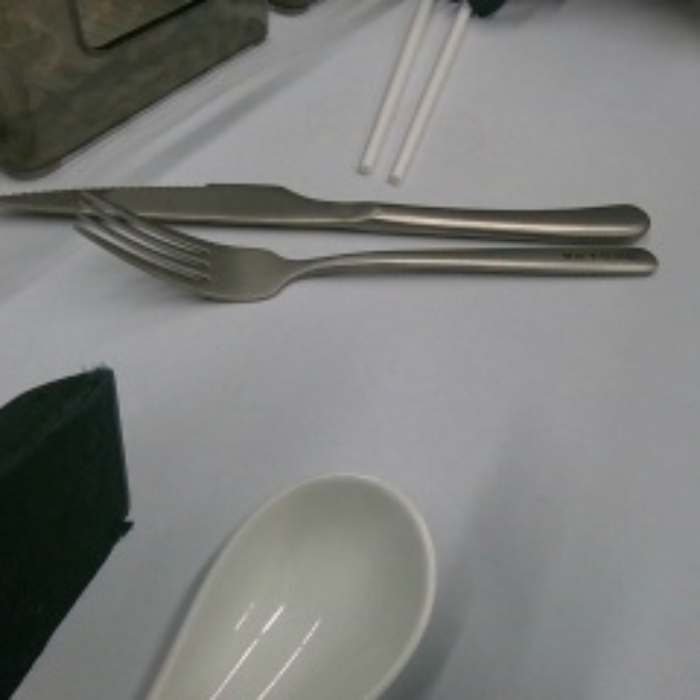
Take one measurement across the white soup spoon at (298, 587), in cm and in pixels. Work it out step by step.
Physical size ≈ 5.0 cm
Endpoints: (199, 587), (433, 587)
Apparent size = 433 - 199 = 234 px
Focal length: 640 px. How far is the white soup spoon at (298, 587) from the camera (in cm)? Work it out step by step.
Depth = focal length * physical size / apparent size = 640 * 5.0 / 234 = 13.7 cm
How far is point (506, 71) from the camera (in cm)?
31.9
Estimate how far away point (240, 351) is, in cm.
18.3
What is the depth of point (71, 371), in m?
0.171
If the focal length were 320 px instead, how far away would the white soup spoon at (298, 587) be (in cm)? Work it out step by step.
Depth = focal length * physical size / apparent size = 320 * 5.0 / 234 = 6.8 cm
